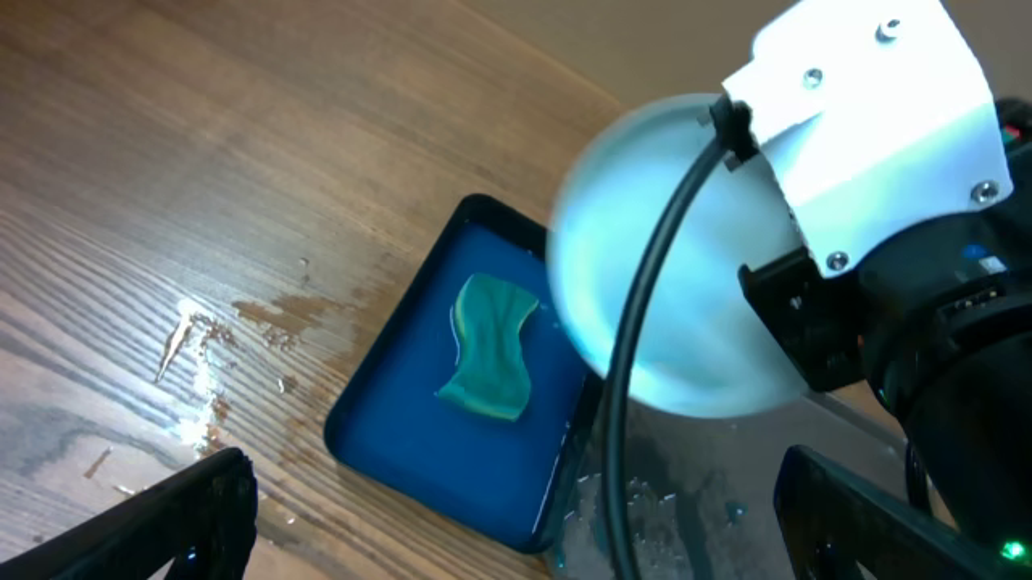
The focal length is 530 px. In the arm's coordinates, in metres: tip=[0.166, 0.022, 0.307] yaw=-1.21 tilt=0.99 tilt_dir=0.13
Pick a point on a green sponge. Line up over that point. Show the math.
Green sponge: pixel (489, 385)
Where the gripper would land: (356, 545)
Gap right in the picture ≈ 0.082 m
Gap up in the picture ≈ 0.116 m
Picture right, in the arm's axes = (cos(yaw), sin(yaw)) = (cos(-1.21), sin(-1.21)) = (0.353, -0.936)
Picture up, in the arm's axes = (-sin(yaw), cos(yaw)) = (0.936, 0.353)
Move = gap right * picture right + gap up * picture up = 0.082 * (0.353, -0.936) + 0.116 * (0.936, 0.353) = (0.138, -0.036) m
Goal = tip + move = (0.166, 0.022) + (0.138, -0.036) = (0.304, -0.014) m
Distance to move = sqrt(0.138^2 + (-0.036)^2) = 0.143 m
Lined up already (within 0.02 m)? 0.143 >= 0.02, so no
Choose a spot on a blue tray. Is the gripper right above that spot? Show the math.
Blue tray: pixel (486, 468)
Where the gripper would land: (356, 545)
Gap right in the picture ≈ 0.090 m
Gap up in the picture ≈ 0.058 m
Picture right, in the arm's axes = (cos(yaw), sin(yaw)) = (cos(-1.21), sin(-1.21)) = (0.353, -0.936)
Picture up, in the arm's axes = (-sin(yaw), cos(yaw)) = (0.936, 0.353)
Move = gap right * picture right + gap up * picture up = 0.090 * (0.353, -0.936) + 0.058 * (0.936, 0.353) = (0.086, -0.064) m
Goal = tip + move = (0.166, 0.022) + (0.086, -0.064) = (0.252, -0.042) m
Distance to move = sqrt(0.086^2 + (-0.064)^2) = 0.107 m
Lined up (within 0.02 m)? 0.107 >= 0.02, so no
